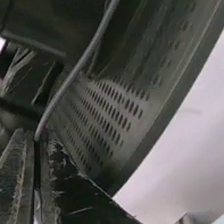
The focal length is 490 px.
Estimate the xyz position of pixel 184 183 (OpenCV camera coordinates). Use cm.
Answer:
(10.5, 10.6, 76.3)

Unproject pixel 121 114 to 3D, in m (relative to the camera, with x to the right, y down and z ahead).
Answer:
(0.002, 0.000, 0.131)

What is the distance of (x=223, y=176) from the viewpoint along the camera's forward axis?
2.486ft

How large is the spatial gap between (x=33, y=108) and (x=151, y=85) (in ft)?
0.57

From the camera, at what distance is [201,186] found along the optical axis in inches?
30.05

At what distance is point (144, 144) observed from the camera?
117 mm

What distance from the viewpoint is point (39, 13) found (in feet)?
0.54

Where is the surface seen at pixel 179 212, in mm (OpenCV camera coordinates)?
(99, 152, 780)

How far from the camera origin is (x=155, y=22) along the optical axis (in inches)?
5.37

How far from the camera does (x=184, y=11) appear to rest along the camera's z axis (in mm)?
118

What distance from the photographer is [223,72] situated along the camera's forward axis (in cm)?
69.9

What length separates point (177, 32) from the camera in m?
0.12

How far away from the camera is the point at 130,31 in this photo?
15.4cm
